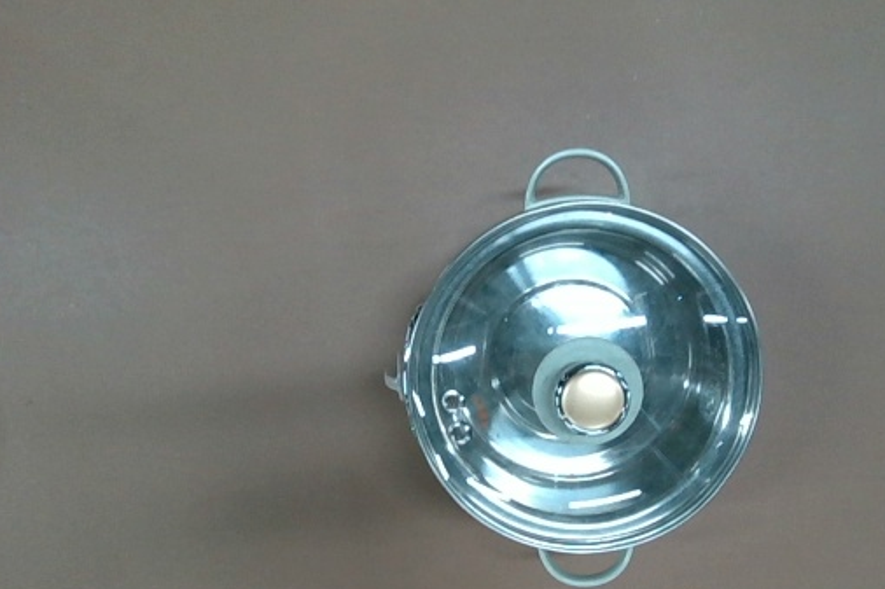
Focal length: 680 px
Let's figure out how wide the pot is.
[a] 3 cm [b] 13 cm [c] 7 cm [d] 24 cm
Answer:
d
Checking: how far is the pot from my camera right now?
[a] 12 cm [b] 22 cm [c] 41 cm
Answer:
c
